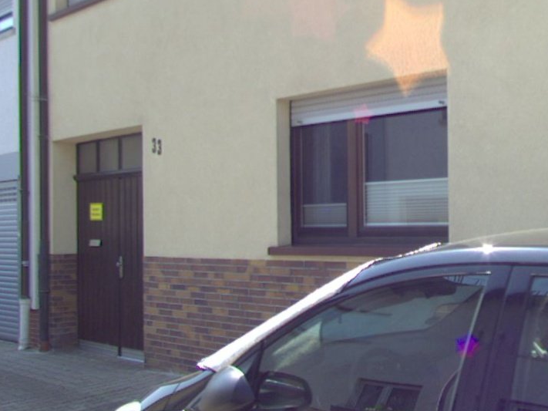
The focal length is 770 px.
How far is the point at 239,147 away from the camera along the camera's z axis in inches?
283

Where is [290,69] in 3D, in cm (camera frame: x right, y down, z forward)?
(17, -113, 668)

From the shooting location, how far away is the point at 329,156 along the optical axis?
6990 mm

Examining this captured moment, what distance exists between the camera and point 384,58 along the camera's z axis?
5848 mm

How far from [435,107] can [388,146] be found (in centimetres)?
407

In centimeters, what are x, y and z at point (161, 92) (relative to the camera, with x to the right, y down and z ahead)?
(-112, -113, 827)

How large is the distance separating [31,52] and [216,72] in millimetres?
3996

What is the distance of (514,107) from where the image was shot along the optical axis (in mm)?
4918

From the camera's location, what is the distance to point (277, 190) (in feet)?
22.4

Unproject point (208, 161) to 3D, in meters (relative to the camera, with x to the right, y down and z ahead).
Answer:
(-0.60, -0.41, 7.59)

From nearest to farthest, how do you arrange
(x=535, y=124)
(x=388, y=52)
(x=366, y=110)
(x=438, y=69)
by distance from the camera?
1. (x=535, y=124)
2. (x=438, y=69)
3. (x=388, y=52)
4. (x=366, y=110)

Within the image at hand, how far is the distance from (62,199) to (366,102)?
5.36 meters

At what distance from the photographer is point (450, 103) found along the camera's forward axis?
550 cm

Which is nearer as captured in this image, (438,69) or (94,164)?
(438,69)

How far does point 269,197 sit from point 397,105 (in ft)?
5.02

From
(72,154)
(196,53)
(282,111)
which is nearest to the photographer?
(282,111)

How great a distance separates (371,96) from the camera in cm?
618

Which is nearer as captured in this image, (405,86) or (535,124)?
(535,124)

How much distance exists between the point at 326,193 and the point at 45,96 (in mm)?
4719

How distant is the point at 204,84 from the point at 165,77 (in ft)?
2.22

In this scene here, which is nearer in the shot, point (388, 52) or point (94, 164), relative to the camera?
point (388, 52)

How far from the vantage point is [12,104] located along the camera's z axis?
1098cm

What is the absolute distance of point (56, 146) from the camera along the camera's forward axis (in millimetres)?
10302
